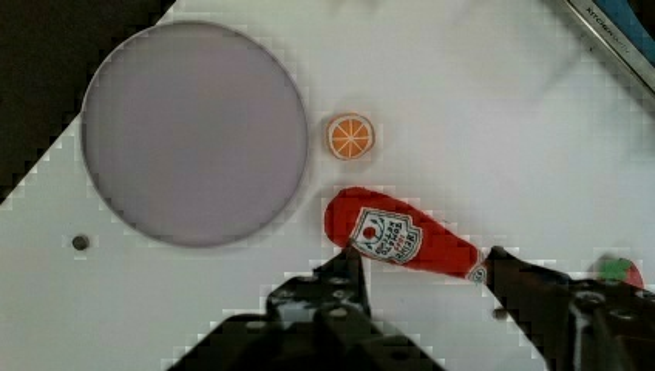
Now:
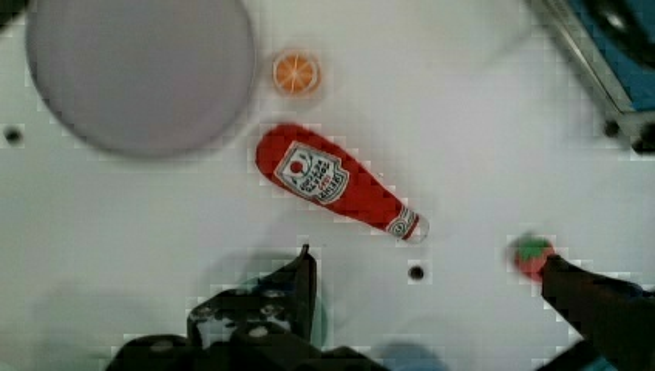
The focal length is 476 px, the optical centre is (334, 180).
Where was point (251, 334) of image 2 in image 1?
on the gripper
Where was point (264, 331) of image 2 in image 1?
on the gripper
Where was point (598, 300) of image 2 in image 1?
on the gripper
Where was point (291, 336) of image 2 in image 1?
on the gripper
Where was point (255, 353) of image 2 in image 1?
on the gripper
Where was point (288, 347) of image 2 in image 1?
on the gripper
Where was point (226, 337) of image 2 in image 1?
on the gripper
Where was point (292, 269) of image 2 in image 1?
on the gripper
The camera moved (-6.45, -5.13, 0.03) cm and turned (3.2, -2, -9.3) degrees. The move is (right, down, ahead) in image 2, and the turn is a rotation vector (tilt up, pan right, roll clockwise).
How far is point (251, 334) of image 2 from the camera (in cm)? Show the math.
Match in image 1: it moves with the camera, so can't triangulate
Depth: about 9.9 cm
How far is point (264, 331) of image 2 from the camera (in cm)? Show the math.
Match in image 1: it moves with the camera, so can't triangulate
Depth: about 10.0 cm
